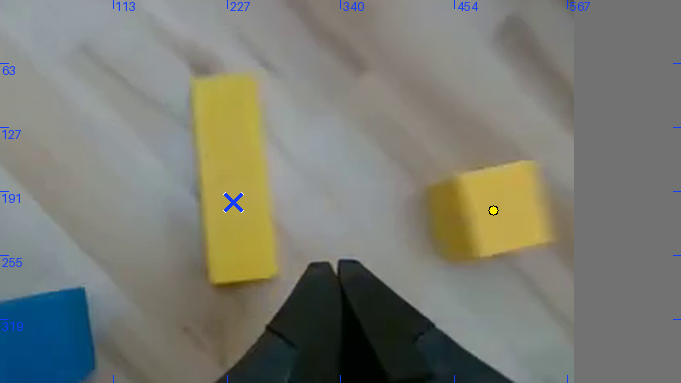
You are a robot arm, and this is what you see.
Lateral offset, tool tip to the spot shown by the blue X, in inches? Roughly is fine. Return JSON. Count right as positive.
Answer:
{"right_in": -1}
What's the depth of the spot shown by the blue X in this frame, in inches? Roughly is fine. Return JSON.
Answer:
{"result_in": 8}
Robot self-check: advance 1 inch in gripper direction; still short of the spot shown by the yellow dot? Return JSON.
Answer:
{"result": true}
